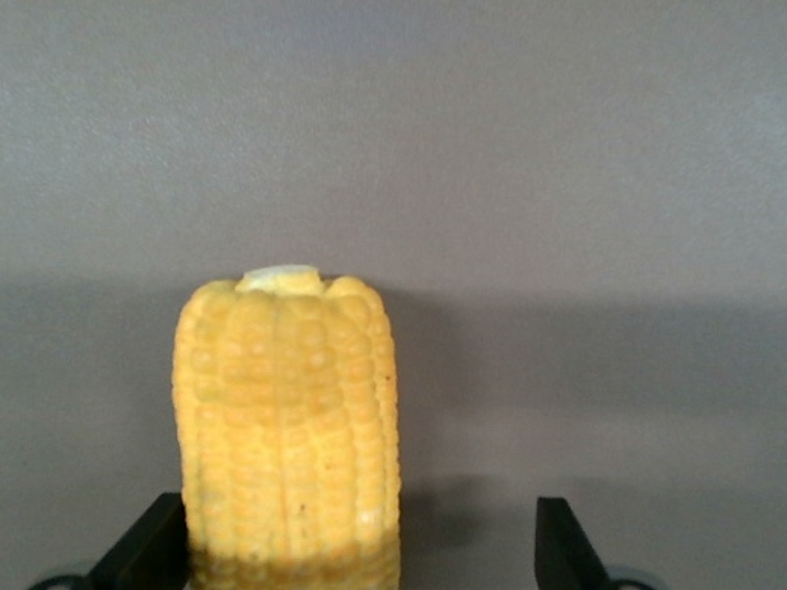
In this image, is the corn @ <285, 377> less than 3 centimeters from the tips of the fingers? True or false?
false
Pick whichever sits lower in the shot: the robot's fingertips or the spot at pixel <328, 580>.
the spot at pixel <328, 580>
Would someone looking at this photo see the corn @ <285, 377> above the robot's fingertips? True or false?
true
